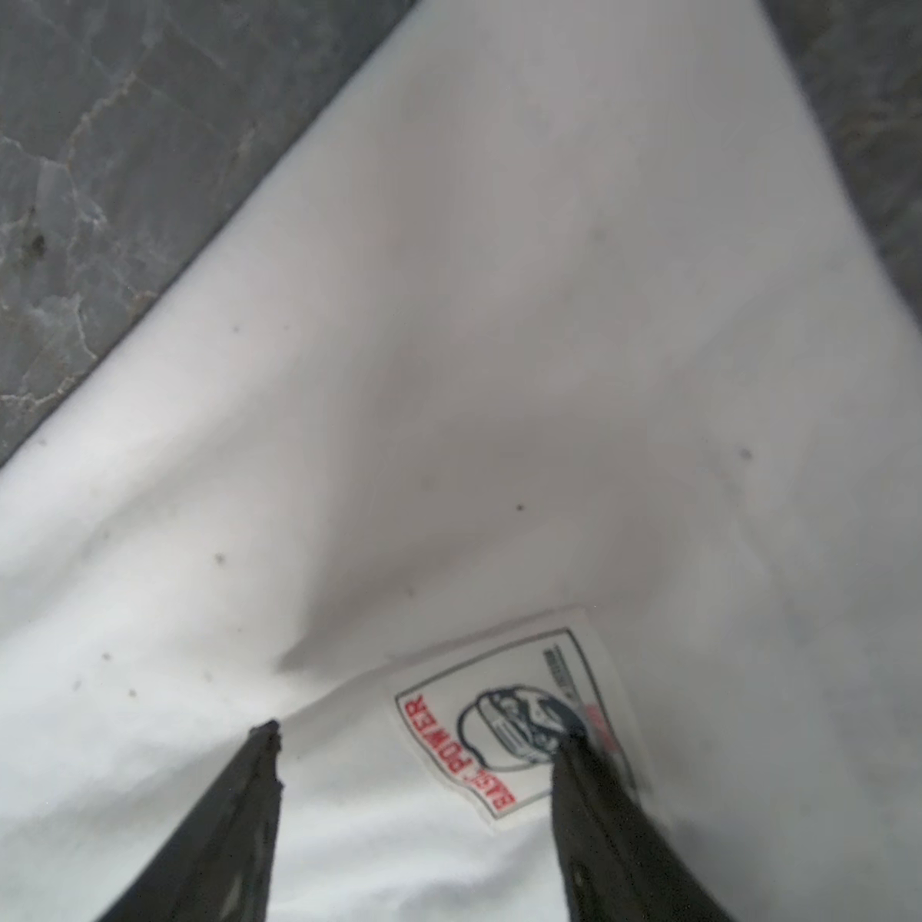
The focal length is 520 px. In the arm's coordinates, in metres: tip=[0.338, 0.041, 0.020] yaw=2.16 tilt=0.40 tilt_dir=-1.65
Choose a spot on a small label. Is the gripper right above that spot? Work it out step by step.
Small label: pixel (493, 702)
Spot straight below the gripper: (431, 715)
Error right in the picture ≈ 0.012 m
Error up in the picture ≈ 0.005 m
Picture right, in the arm's axes = (cos(yaw), sin(yaw)) = (cos(2.16), sin(2.16)) = (-0.556, 0.831)
Picture up, in the arm's axes = (-sin(yaw), cos(yaw)) = (-0.831, -0.556)
Move = error right × picture right + error up × picture up = 0.012 × (-0.556, 0.831) + 0.005 × (-0.831, -0.556) = (-0.011, 0.007) m
Goal = tip + move = (0.338, 0.041) + (-0.011, 0.007) = (0.327, 0.048) m
Length of the move = √((-0.011)² + 0.007²) = 0.013 m
Lined up (within 0.02 m)? 0.013 < 0.02, so yes
